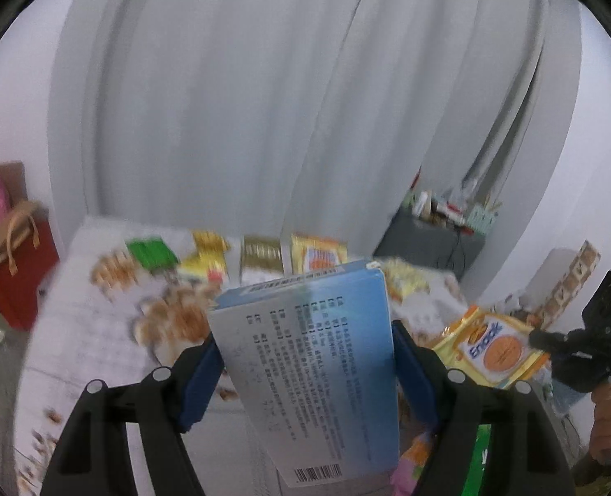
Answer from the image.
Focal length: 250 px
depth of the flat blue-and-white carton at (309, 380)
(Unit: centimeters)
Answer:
Around 9.3 centimeters.
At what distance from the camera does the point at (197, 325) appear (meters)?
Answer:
Around 0.248 meters.
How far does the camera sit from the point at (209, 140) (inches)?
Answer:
Depth: 30.2 inches.
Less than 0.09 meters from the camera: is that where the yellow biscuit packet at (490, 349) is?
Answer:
no
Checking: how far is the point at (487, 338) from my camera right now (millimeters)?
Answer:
Close to 192 millimeters.
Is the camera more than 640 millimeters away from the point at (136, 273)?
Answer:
no
